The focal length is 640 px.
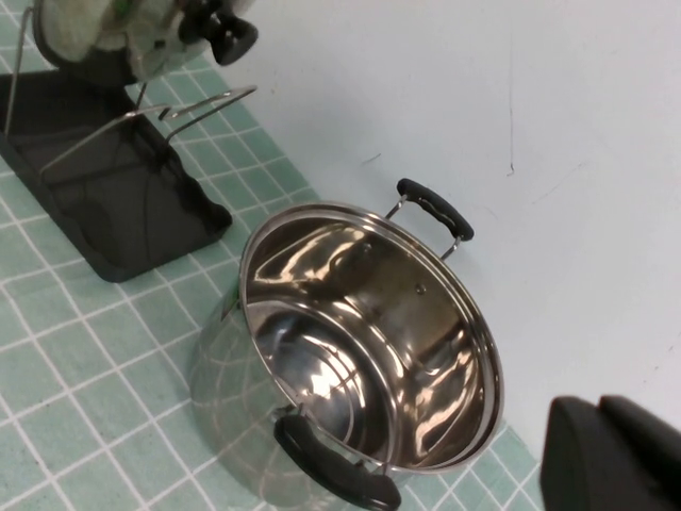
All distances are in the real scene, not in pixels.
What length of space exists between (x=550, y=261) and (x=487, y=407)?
0.16 metres

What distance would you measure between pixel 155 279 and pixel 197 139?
0.629 feet

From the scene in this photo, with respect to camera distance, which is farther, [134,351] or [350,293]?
[350,293]

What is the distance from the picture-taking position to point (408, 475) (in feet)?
1.32

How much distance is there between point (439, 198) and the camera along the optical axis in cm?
57.4

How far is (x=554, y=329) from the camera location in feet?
1.98

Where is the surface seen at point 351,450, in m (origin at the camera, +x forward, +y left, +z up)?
(0.364, -0.008, -0.102)

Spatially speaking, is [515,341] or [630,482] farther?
[515,341]

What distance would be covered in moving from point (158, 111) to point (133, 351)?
27.7 cm

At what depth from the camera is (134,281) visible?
52.7cm

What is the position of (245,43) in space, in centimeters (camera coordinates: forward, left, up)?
(46.3, 6.6, 16.2)

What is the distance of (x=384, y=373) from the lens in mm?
588

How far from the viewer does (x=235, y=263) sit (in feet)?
1.96

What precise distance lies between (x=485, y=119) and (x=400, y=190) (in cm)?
10.3

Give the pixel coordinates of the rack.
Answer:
[106,213]

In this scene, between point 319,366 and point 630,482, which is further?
point 319,366

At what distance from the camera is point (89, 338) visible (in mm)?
478

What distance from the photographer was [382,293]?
584 millimetres
